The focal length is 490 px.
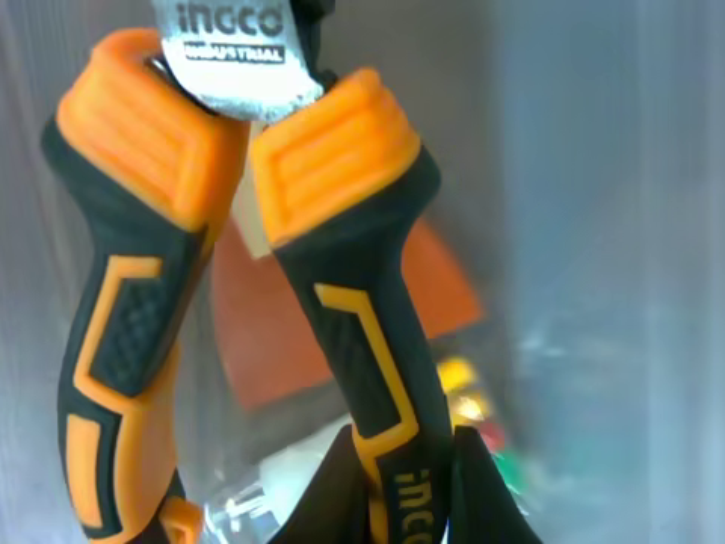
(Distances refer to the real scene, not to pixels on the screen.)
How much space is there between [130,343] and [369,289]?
0.036 metres

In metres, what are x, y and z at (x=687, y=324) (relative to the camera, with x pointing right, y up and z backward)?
(0.160, -0.026, -0.228)

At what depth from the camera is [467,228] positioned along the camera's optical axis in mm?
206

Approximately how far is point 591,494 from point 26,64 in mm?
297

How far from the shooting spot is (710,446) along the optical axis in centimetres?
24.0

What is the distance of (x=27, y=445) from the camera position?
0.639 ft

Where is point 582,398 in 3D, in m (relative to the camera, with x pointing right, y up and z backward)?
(0.105, -0.060, -0.225)

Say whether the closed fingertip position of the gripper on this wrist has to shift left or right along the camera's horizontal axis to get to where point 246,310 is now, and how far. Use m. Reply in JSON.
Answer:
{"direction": "left", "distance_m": 0.052}

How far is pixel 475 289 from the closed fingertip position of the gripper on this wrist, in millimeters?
125

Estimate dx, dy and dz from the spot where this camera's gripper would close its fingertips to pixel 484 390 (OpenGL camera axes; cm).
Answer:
(4.7, -1.9, -12.2)

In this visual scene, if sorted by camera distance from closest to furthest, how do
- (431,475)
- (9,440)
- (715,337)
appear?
(431,475), (9,440), (715,337)

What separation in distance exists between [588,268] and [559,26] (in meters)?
0.105

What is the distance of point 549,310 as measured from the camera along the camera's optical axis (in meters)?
0.216

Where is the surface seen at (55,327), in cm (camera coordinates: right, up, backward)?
(-11.3, -2.0, -19.0)

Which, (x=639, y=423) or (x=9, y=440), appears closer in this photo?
(x=9, y=440)

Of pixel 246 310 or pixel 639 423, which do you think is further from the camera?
pixel 639 423

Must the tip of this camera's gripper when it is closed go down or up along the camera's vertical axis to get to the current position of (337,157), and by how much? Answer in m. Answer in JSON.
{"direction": "up", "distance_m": 0.048}

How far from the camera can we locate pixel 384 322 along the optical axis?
0.065m

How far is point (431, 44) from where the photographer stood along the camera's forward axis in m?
0.193

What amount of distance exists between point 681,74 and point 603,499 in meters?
0.206

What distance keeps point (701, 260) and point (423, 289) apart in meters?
0.143

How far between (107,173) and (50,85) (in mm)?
148

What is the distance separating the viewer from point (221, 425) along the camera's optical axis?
20.3 cm

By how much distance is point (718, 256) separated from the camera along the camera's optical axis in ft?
0.736

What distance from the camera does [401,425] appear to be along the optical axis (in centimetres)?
6.9

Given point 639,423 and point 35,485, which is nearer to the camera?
point 35,485

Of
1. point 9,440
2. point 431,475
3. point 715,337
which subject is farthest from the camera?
point 715,337
